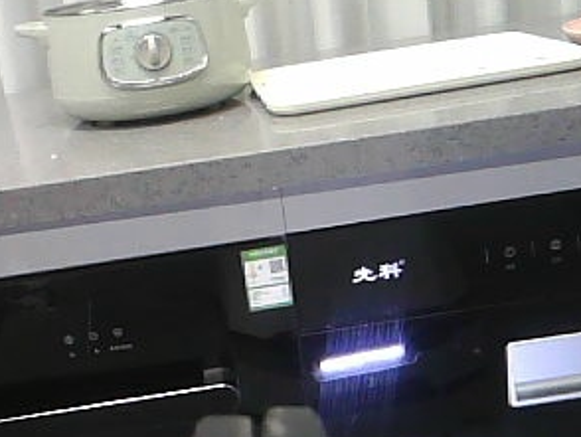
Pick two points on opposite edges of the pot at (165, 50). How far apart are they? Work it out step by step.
Actual size ≈ 23.0 cm
Opposite edges: (50, 72), (246, 36)
Apparent size = √((246 - 50)² + (72 - 36)²) = 199 px
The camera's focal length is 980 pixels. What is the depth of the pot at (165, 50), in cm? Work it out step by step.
Distance = focal length × actual size / apparent size = 980 × 23.0 / 199 = 113.3 cm
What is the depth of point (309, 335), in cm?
99.2
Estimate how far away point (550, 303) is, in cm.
100.2
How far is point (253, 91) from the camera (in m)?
1.195
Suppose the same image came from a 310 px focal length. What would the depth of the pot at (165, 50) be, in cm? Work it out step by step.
Distance = focal length × actual size / apparent size = 310 × 23.0 / 199 = 35.8 cm
